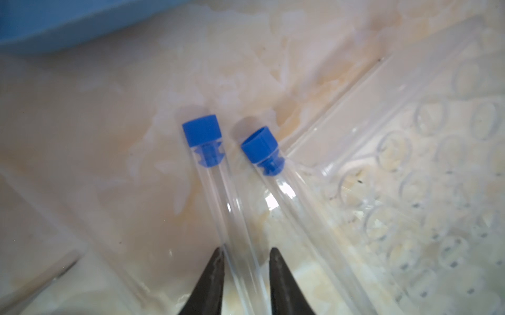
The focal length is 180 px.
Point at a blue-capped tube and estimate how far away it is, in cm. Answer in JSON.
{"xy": [202, 131], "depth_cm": 7.9}
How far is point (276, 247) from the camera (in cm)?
9.6
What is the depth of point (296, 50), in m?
0.087
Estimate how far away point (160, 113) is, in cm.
8.3
